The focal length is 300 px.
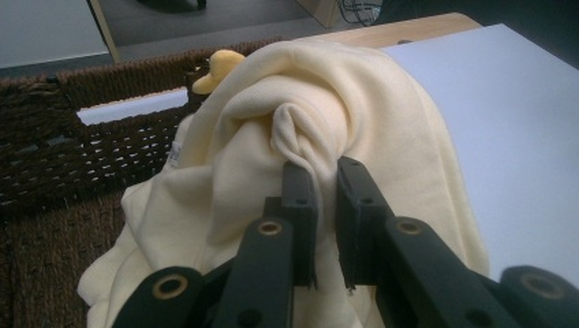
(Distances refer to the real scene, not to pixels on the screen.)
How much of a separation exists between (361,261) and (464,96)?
466 mm

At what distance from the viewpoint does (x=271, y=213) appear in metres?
0.082

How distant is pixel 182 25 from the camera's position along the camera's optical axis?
160.0 cm

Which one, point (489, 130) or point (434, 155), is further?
point (489, 130)

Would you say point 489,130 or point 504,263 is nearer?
point 504,263

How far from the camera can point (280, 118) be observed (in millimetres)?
96

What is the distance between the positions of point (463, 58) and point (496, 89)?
8.7 centimetres

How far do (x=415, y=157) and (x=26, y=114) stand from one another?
0.240 meters

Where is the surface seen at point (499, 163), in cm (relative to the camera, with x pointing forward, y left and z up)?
(36.9, -26.2, 0.1)

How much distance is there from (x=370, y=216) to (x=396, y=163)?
52 millimetres

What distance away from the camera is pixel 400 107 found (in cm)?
12.2

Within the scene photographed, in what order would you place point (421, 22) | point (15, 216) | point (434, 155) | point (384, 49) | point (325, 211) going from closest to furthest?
point (325, 211)
point (434, 155)
point (15, 216)
point (384, 49)
point (421, 22)

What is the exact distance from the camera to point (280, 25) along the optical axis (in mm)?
1751

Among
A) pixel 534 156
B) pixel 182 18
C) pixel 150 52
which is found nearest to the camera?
pixel 534 156

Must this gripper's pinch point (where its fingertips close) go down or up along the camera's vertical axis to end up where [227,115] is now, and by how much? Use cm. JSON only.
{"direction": "up", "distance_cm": 2.6}

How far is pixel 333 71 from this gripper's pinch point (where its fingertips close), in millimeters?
44

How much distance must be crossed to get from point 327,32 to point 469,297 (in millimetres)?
1930

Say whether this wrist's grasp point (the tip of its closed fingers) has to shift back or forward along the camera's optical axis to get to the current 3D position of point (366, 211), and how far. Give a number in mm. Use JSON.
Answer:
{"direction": "back", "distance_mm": 39}

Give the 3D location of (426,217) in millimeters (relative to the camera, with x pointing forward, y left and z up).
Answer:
(119, -55, -22)

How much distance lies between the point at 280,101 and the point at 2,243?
27.1 centimetres

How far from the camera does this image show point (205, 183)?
12.6 centimetres

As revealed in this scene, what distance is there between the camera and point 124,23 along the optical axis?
1537mm

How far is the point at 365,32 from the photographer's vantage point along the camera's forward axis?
57.0 centimetres

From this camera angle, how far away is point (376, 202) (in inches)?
2.99

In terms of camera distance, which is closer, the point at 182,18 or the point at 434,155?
the point at 434,155

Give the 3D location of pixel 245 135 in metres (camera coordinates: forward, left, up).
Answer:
(0.107, 0.016, 0.010)

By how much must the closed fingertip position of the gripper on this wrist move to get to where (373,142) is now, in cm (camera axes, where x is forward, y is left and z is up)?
(0.6, -2.4, 1.6)
